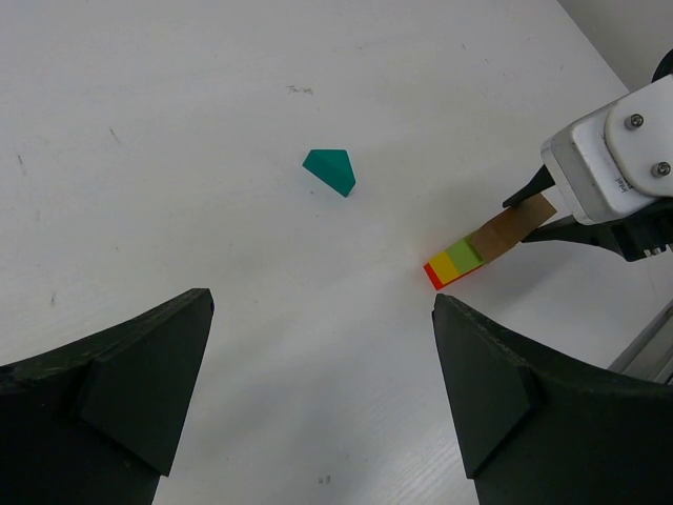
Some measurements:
<question>If you cut the photo in half but wanted to keep the lime-green block @ 461,253, which half would you throw away, left or right?
[A] right [B] left</question>
<answer>[B]</answer>
<question>Would the claim 'the lime-green block @ 461,253 sits to the left of the teal block @ 328,163 from the camera's view' be accurate?
[A] yes [B] no</question>
<answer>[B]</answer>
